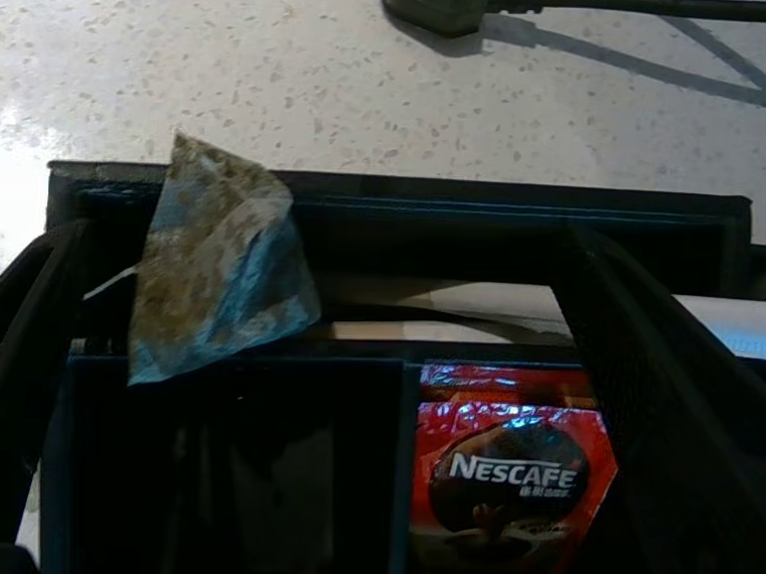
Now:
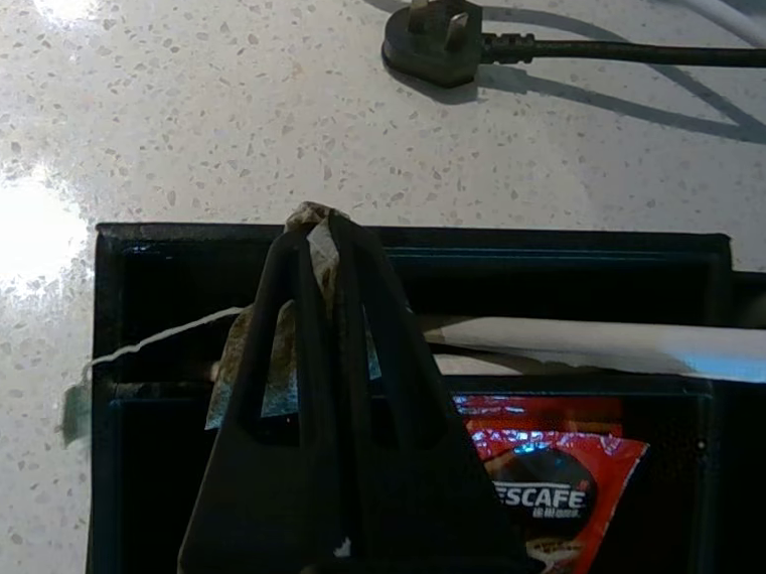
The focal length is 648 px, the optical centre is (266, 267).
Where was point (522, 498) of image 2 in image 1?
[510, 476]
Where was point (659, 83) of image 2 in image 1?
[678, 41]
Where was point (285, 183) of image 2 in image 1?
[271, 135]
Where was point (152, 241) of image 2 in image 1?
[110, 182]
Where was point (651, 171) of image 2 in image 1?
[664, 136]
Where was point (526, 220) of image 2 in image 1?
[529, 183]
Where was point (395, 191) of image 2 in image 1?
[389, 148]
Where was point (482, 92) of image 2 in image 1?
[487, 44]
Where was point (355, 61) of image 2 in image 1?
[352, 7]
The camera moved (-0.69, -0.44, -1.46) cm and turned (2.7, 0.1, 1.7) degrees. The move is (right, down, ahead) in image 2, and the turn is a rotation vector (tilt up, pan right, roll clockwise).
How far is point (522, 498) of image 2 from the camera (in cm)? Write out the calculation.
Same point in image 1: (510, 476)
Lens distortion: small
Corrected for the turn = (510, 476) rotated by (-2.7, -0.1, -1.7) degrees = (519, 503)
Parallax in y = 503 - 498 = 5 px, too small to triangulate
Estimated depth ≈ 19.0 cm
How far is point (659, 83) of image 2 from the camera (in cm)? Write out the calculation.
Same point in image 1: (678, 41)
Lens distortion: small
Corrected for the turn = (678, 41) rotated by (-2.7, -0.1, -1.7) degrees = (664, 63)
Parallax in y = 63 - 83 = -20 px
Pixels from centre = 63 - 267 = -204 px
Depth = (focal length * move down - pixels from centre * move ahead) / parallax = (648 * (-0.44) - (-204) * (-1.46)) / (-20) = (-285.12 - 297.84) / (-20) = -582.96 / (-20) = 29.1 cm
